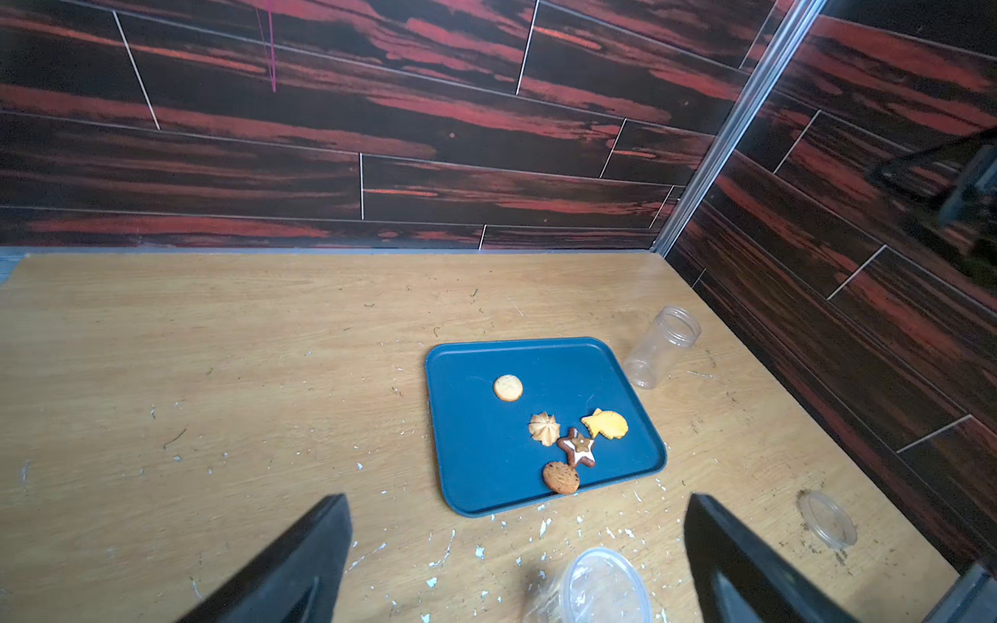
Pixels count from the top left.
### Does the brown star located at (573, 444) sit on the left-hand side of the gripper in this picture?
no

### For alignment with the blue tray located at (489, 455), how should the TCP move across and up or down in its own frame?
left 25 millimetres, down 238 millimetres

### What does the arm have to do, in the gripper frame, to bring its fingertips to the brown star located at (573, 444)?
right 78 millimetres, down 247 millimetres, forward 261 millimetres

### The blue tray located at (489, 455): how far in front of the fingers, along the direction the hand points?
236 millimetres

